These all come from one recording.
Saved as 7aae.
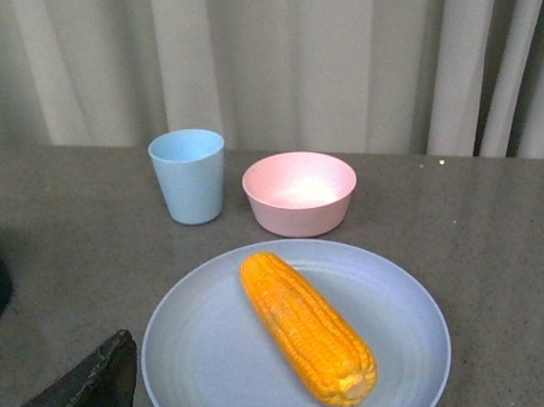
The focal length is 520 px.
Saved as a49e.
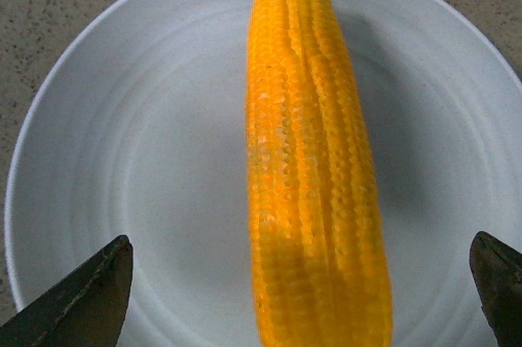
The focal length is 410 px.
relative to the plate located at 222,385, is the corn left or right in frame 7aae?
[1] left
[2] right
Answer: 2
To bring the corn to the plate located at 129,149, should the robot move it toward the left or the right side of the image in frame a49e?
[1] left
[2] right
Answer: 1
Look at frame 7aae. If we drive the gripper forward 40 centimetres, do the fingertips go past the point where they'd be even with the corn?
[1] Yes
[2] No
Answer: 1
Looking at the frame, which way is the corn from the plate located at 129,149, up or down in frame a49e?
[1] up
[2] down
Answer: 2
